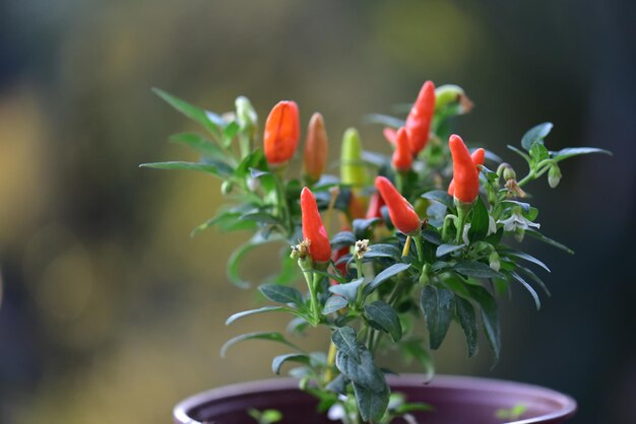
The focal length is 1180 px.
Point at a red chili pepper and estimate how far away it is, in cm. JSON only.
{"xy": [314, 228], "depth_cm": 38.2}
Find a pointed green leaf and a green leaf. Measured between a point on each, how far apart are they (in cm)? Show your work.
Pointed green leaf: pixel (256, 337), depth ≈ 40.8 cm
Green leaf: pixel (191, 166), depth ≈ 39.6 cm
Offset across the image ≈ 6.2 cm
Depth offset = 40.8 − 39.6 = 1.2 cm
Straight-line distance = √(offset across the image² + depth offset²) = √(6.2² + 1.2²) = 6.3 cm
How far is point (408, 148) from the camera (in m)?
0.428
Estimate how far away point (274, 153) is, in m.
0.417
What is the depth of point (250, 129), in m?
0.439
